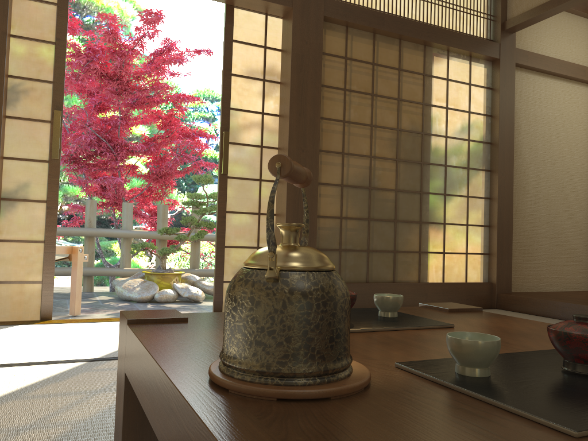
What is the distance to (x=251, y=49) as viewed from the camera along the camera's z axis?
3.77 meters

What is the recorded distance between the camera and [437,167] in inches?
171

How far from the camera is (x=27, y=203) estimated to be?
3123mm

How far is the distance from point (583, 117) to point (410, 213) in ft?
7.76

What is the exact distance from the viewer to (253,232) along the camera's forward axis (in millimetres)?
3741

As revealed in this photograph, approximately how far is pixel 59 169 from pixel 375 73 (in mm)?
2464

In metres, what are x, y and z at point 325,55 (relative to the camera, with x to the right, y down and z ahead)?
(0.24, -1.27, 3.91)

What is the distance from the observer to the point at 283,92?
12.4 ft

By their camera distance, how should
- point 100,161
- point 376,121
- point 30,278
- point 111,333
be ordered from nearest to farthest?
1. point 111,333
2. point 30,278
3. point 376,121
4. point 100,161

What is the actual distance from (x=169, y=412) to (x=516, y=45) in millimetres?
5027

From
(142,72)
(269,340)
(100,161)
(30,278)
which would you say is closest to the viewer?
(269,340)

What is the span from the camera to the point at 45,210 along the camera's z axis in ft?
10.4

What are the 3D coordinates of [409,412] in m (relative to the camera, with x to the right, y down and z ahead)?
(0.13, 0.21, 0.57)

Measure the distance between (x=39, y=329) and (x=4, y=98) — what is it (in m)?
1.36

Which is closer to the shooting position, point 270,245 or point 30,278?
point 270,245

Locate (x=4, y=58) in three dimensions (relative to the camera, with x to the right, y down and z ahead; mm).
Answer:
(-1653, -924, 2911)

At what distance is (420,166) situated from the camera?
4266 millimetres

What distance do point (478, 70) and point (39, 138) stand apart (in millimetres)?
3625

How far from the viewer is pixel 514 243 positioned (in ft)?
15.4

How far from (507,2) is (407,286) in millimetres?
2746

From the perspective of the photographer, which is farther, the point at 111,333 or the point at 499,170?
the point at 499,170

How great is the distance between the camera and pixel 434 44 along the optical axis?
428 cm

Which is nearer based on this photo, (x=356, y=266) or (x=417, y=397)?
(x=417, y=397)
